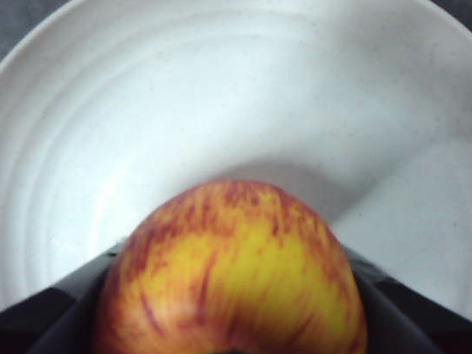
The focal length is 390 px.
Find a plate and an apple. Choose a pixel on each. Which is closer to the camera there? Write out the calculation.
Plate: pixel (322, 82), depth ≈ 12.8 cm
Apple: pixel (234, 270), depth ≈ 7.8 cm
Compare the depths: 7.8 < 12.8
Closer: apple
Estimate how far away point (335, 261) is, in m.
0.09
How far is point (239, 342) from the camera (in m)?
0.08
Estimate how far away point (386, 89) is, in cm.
13.1
